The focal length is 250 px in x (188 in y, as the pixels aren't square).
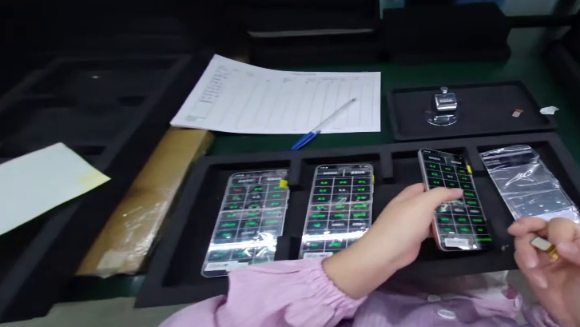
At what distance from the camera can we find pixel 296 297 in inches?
7.21

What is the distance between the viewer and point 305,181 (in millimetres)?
350

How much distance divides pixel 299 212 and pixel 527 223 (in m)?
0.249

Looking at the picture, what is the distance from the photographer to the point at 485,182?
0.259m

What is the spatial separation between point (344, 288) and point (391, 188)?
16.7 centimetres

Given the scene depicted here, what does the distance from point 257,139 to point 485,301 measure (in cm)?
49.0

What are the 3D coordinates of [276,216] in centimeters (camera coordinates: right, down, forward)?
(-1.5, 8.3, 33.6)

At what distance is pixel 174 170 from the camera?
1.451ft

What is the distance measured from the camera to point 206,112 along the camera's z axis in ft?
1.601

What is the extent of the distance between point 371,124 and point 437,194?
23.5 cm

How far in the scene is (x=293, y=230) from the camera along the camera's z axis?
1.031 feet

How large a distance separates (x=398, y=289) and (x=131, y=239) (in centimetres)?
33.5

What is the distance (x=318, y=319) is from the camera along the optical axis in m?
0.180

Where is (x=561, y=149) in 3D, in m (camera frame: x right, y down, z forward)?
(0.332, -0.031, 0.223)

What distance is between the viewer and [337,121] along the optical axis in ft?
1.399

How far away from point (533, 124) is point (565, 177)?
0.121 metres

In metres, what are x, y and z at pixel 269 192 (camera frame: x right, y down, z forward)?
(-0.023, 0.049, 0.362)

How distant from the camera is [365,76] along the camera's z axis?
1.617 ft
